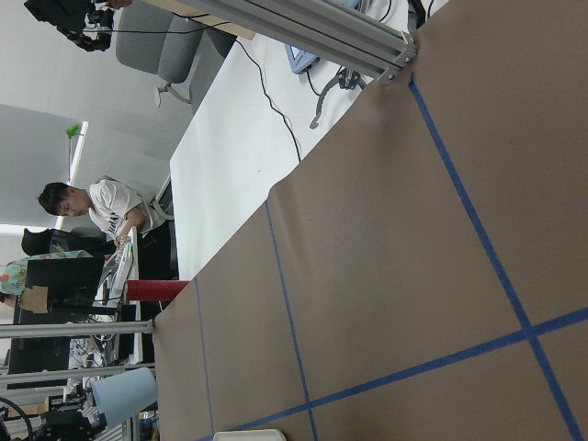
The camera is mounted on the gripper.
Measured from the camera, the surface at (280, 140) is 105.4 cm away.
The estimated depth of the surface at (324, 340) from the camera is 67.8 cm.
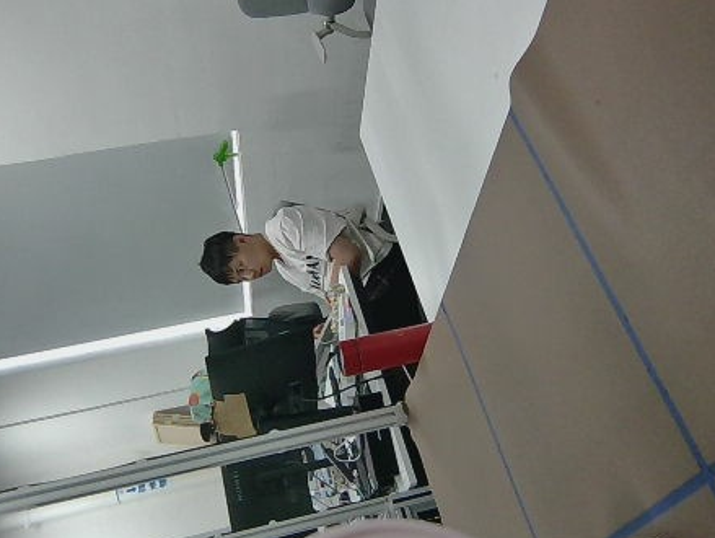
Measured from the camera, the surface at (631, 17) is 57.1 cm away.
The estimated depth of the surface at (487, 468) from the camera is 107.5 cm.
